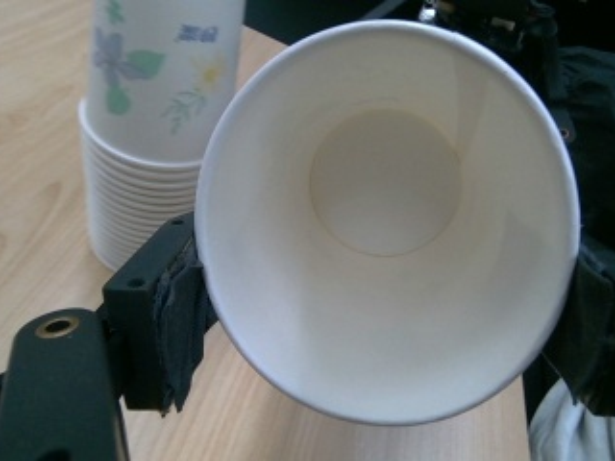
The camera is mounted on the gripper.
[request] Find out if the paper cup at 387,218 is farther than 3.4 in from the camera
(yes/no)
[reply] Yes
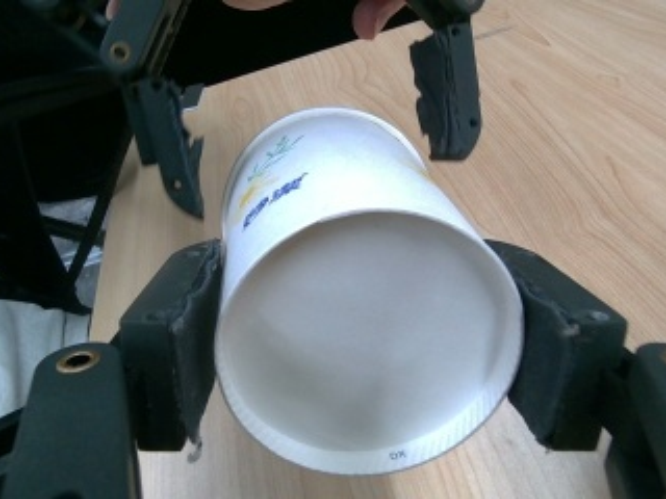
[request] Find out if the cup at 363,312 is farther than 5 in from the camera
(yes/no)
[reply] No
